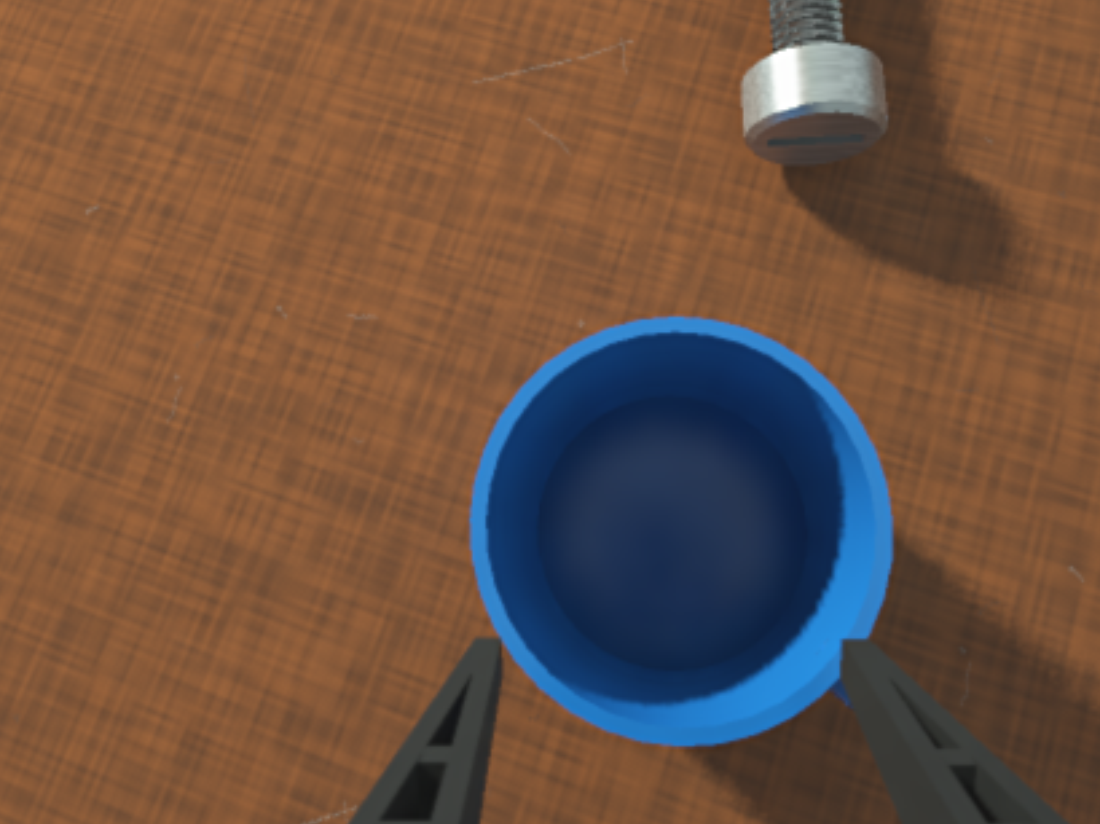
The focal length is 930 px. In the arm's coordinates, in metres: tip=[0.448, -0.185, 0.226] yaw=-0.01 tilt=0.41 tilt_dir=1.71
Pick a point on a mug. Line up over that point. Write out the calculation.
Mug: pixel (680, 530)
Spot straight below the gripper: (663, 602)
Error right in the picture ≈ 0.005 m
Error up in the picture ≈ 0.018 m
Picture right, in the arm's axes = (cos(yaw), sin(yaw)) = (cos(-0.01), sin(-0.01)) = (1.000, -0.010)
Picture up, in the arm's axes = (-sin(yaw), cos(yaw)) = (0.010, 1.000)
Move = error right × picture right + error up × picture up = 0.005 × (1.000, -0.010) + 0.018 × (0.010, 1.000) = (0.005, 0.018) m
New position = tip + move = (0.448, -0.185) + (0.005, 0.018) = (0.453, -0.167) m
Distance to move = √(0.005² + 0.018²) = 0.019 m
Lined up already (within 0.02 m)? 0.019 < 0.02, so yes
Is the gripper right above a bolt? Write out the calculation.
Bolt: pixel (819, 81)
Spot straight below the gripper: (663, 602)
Error right in the picture ≈ 0.042 m
Error up in the picture ≈ 0.129 m
Picture right, in the arm's axes = (cos(yaw), sin(yaw)) = (cos(-0.01), sin(-0.01)) = (1.000, -0.010)
Picture up, in the arm's axes = (-sin(yaw), cos(yaw)) = (0.010, 1.000)
Move = error right × picture right + error up × picture up = 0.042 × (1.000, -0.010) + 0.129 × (0.010, 1.000) = (0.043, 0.129) m
New position = tip + move = (0.448, -0.185) + (0.043, 0.129) = (0.491, -0.056) m
Distance to move = √(0.043² + 0.129²) = 0.136 m
Lined up (within 0.02 m)? 0.136 ≥ 0.02, so no
